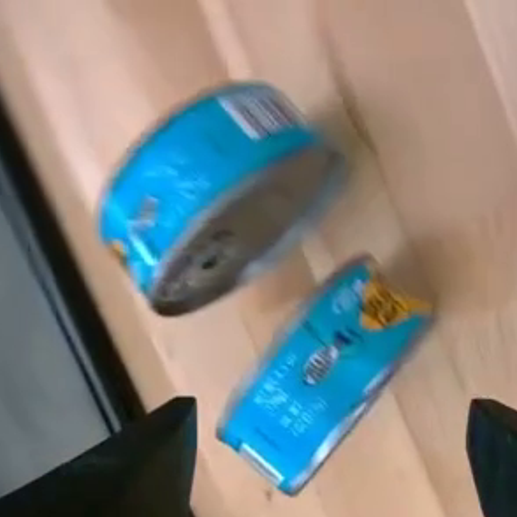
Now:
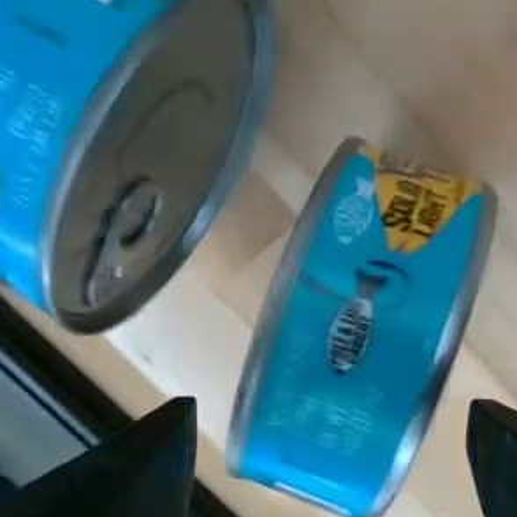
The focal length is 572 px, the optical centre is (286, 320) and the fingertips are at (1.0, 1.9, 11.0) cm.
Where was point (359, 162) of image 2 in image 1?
[361, 269]
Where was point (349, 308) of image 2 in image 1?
[324, 349]
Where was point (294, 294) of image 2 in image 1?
[297, 331]
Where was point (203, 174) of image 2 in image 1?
[267, 241]
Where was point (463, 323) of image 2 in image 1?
[386, 379]
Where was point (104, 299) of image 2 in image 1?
[175, 296]
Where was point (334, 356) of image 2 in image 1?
[307, 373]
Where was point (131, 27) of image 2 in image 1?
[263, 156]
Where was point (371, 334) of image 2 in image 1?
[332, 368]
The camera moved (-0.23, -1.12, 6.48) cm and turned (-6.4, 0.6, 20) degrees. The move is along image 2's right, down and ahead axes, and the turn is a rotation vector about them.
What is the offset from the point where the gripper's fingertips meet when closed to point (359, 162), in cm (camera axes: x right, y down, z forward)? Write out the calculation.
Same point in image 1: (361, 269)
Lens distortion: small
Without the rotation = (361, 269) rotated by (6.4, -0.6, -20) degrees = (323, 183)
Disparity in x = 323 - 359 = -36 px
Pixels from centre = 323 - 286 = 37 px
Depth = (focal length * move right - pixels from centre * move ahead) / disparity = (572 * (-0.23) - 37 * 6.48) / (-36) = (-131.56 - 239.76) / (-36) = -371.32 / (-36) = 10.3 cm
Right of the camera = (x - centre x) * depth / focal length = (359 - 286) * 10.3 / 572 = 1.3 cm
Down from the camera = (y - centre y) * depth / focal length = (162 - 320) * 10.3 / 572 = -2.8 cm
From the fingertips = (right, down, depth) - fingertips = (1.3, -2.8, 10.3) - (1.0, 1.9, 11.0) = (0.3, -4.7, -0.7) cm
Would the fingertips close on that exact spot? no
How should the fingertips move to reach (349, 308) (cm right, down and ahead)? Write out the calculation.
Same point in image 1: (324, 349)
Lens distortion: small
Without the rotation = (324, 349) rotated by (6.4, -0.6, -20) degrees = (315, 273)
Disparity in y = 273 - 308 = -35 px
Pixels from centre = 273 - 320 = -47 px
Depth = (focal length * move down - pixels from centre * move ahead) / disparity = (572 * (-1.12) - (-47) * 6.48) / (-35) = (-640.64 - (-304.56)) / (-35) = -336.08 / (-35) = 9.6 cm
Right of the camera = (x - centre x) * depth / focal length = (349 - 286) * 9.6 / 572 = 1.1 cm
Down from the camera = (y - centre y) * depth / focal length = (308 - 320) * 9.6 / 572 = -0.2 cm
From the fingertips = (right, down, depth) - fingertips = (1.1, -0.2, 9.6) - (1.0, 1.9, 11.0) = (0.1, -2.1, -1.4) cm
Would the fingertips close on that exact spot? no
